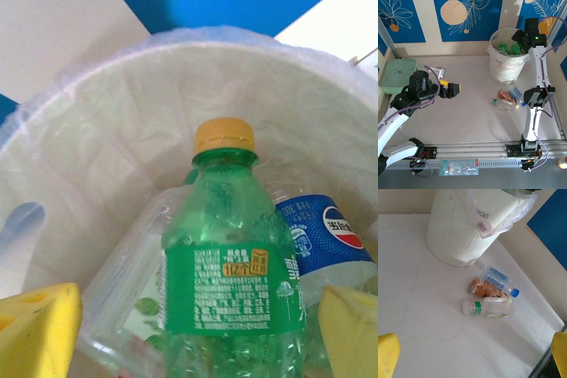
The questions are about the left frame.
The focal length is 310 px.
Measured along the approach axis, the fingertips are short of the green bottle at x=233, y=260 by 0.8 inches.
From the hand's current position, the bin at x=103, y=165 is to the left.
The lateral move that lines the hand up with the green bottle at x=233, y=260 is 0.5 inches to the right.
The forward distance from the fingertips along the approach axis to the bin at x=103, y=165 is 6.4 inches.
